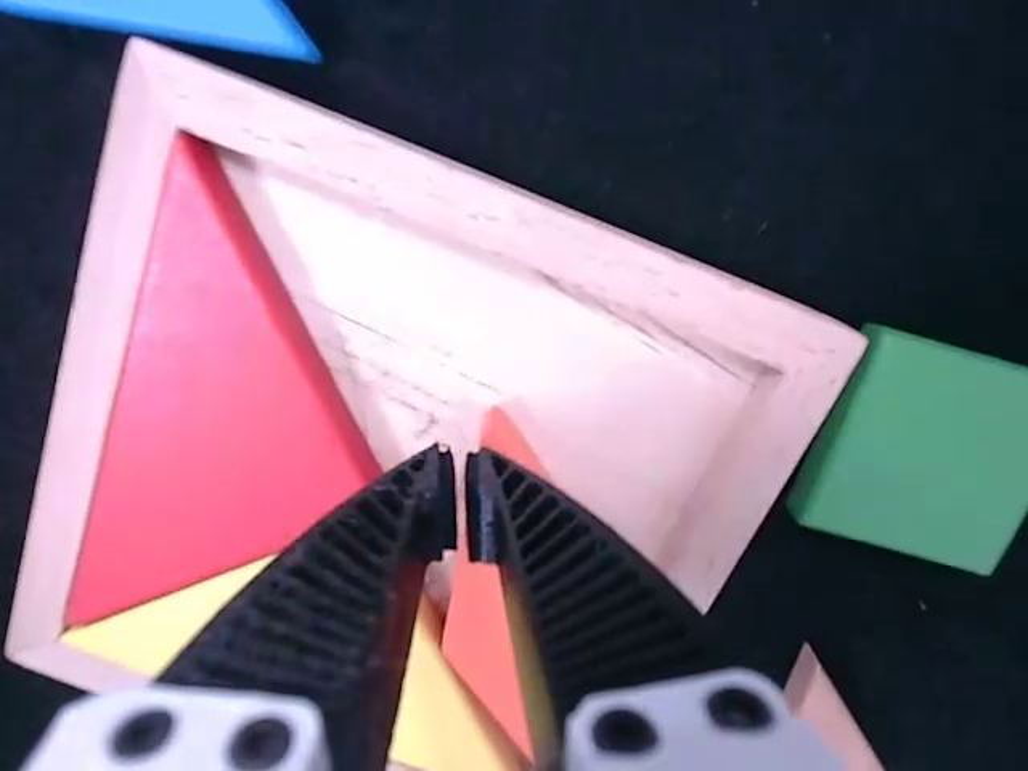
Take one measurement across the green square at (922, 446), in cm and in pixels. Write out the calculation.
Actual span ≈ 3.7 cm
Edges: (893, 549), (951, 345)
Span in pixels = √((951 − 893)² + (549 − 345)²) = 212 px
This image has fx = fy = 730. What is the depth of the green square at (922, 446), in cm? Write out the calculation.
Depth = focal length × actual span / span in pixels = 730 × 3.7 / 212 = 12.7 cm
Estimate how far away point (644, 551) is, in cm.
13.6
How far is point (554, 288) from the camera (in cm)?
12.3
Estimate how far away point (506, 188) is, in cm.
11.5
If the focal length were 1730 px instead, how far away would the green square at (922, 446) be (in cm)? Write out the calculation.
Depth = focal length × actual span / span in pixels = 1730 × 3.7 / 212 = 30.2 cm
